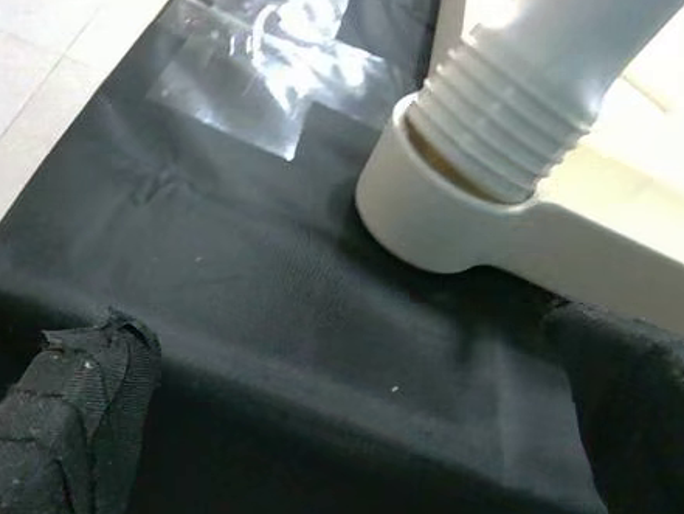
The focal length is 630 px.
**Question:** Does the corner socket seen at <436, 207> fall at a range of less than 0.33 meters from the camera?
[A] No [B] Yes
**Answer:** [B]

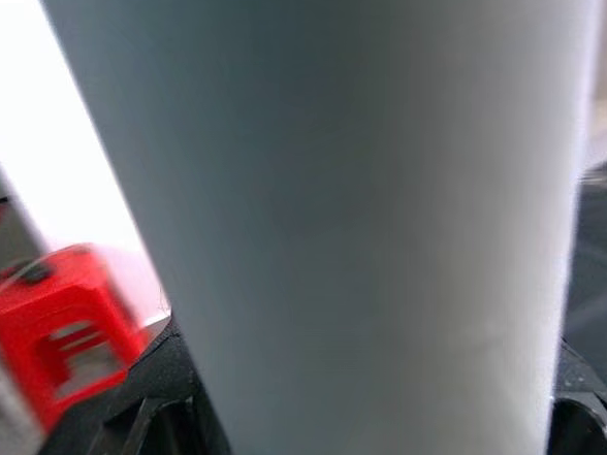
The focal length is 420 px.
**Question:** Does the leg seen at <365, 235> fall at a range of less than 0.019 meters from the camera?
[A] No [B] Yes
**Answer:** [A]

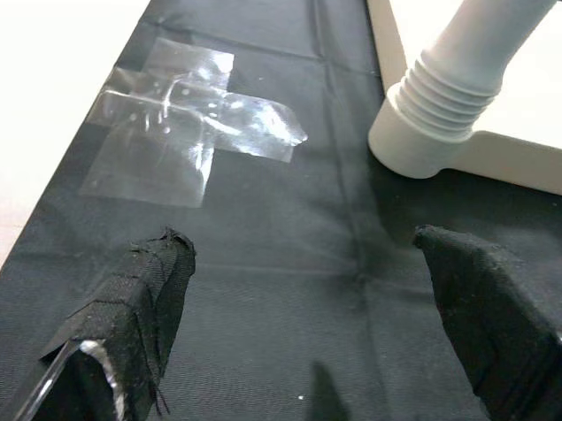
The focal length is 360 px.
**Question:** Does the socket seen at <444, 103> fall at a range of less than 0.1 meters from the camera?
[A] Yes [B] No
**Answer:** [B]

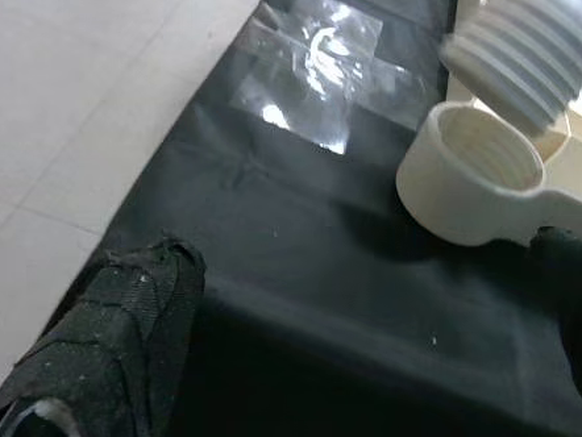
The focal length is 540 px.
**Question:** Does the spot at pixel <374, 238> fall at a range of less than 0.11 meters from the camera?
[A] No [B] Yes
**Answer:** [A]

